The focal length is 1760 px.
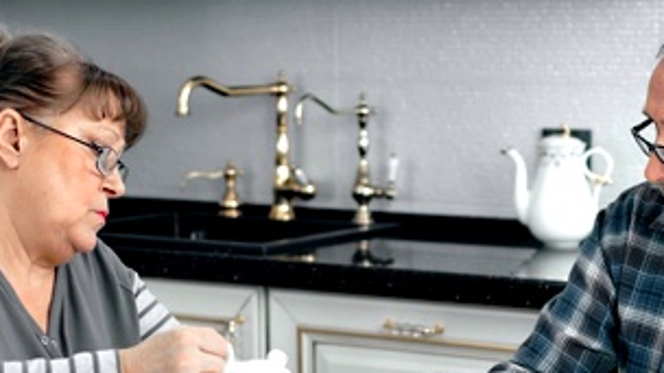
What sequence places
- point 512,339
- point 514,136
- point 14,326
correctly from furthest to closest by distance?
point 514,136 → point 512,339 → point 14,326

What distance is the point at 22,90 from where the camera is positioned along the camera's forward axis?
78.9 inches

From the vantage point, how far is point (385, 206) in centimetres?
378

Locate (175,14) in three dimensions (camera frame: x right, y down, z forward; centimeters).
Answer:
(-35, -39, 403)

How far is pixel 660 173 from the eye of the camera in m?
2.14

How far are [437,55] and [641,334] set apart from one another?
5.05 feet

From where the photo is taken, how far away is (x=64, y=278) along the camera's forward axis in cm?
208

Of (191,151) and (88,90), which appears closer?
(88,90)

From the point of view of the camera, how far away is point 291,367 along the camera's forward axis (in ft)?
10.6

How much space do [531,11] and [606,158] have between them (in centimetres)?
35

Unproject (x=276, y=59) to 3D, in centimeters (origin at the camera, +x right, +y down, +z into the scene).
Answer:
(-12, -28, 390)

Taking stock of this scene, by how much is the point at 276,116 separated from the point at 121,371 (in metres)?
2.20

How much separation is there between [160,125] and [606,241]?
1.95 m

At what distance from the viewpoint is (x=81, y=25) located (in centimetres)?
418

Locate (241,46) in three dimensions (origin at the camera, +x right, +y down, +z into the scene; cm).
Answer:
(-20, -31, 395)

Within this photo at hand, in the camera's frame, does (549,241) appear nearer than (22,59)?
No

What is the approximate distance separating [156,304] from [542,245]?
1.33m

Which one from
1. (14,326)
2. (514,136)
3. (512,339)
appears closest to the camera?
(14,326)

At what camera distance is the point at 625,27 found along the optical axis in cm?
346

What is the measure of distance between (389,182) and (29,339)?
6.02ft

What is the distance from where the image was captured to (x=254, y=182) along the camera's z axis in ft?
13.0

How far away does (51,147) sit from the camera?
201 centimetres

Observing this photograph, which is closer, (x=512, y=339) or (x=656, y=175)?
(x=656, y=175)
